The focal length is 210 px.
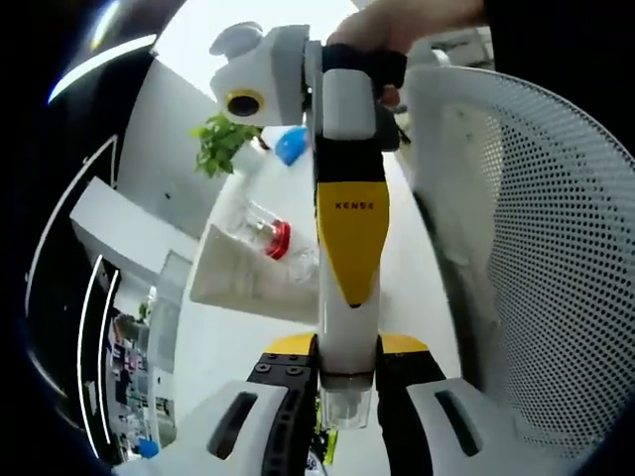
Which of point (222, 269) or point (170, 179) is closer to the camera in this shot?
point (222, 269)

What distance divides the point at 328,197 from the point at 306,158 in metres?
0.526

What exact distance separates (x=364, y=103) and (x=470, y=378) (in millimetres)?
220

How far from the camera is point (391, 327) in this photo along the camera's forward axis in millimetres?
210

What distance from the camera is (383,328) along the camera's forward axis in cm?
21.4

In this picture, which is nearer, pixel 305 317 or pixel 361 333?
pixel 361 333

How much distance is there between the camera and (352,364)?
0.089 meters

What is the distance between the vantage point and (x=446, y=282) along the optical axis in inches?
7.73

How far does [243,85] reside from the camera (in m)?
0.089

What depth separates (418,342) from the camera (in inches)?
3.47

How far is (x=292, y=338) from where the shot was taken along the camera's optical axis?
0.330ft

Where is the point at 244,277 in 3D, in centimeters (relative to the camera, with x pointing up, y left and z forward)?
(-2.4, 6.7, 13.8)

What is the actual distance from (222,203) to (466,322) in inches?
46.84

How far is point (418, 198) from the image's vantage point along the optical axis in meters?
0.267

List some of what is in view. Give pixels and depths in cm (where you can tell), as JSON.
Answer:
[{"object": "slim white bottle", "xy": [347, 347], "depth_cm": 9.0}, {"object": "potted plant", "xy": [222, 144], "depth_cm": 70.4}, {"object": "clear cap", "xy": [346, 409]}]

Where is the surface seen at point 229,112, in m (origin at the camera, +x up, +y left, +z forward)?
(0.089, 0.074, 0.109)

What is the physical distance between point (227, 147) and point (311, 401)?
91.4 centimetres

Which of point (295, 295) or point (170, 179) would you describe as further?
point (170, 179)
